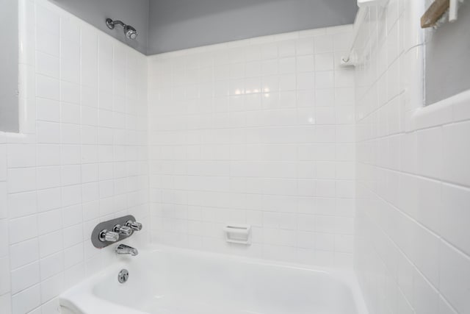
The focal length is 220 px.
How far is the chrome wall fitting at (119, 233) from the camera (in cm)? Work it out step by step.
Edges: (91, 243), (140, 223)
Physical span ~ 35.9 cm
Span in pixels = sqrt((140 - 91)**2 + (243 - 223)**2) = 53 px
Depth = focal length * physical span / span in pixels = 220 * 35.9 / 53 = 149.0 cm
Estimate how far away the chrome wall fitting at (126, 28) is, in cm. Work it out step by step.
Edges: (105, 19), (137, 35)
Physical span ~ 25.4 cm
Span in pixels = sqrt((137 - 105)**2 + (35 - 19)**2) = 36 px
Depth = focal length * physical span / span in pixels = 220 * 25.4 / 36 = 155.2 cm
